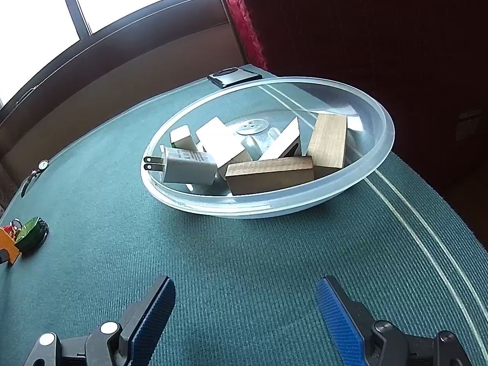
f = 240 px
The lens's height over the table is 124 mm.
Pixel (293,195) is 35 mm above the table.
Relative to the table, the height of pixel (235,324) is 0 mm.
